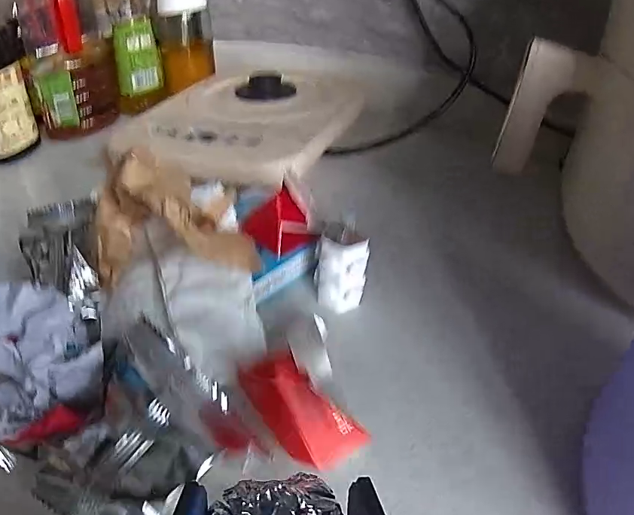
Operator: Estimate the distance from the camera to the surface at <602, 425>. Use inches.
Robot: about 6.2 inches
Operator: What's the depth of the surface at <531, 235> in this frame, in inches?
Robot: about 12.0 inches
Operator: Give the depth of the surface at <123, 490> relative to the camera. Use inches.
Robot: about 5.1 inches
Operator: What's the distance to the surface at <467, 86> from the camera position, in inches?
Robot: about 16.5 inches
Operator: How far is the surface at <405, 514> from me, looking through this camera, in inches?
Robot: about 6.1 inches
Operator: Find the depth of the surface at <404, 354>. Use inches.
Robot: about 8.5 inches
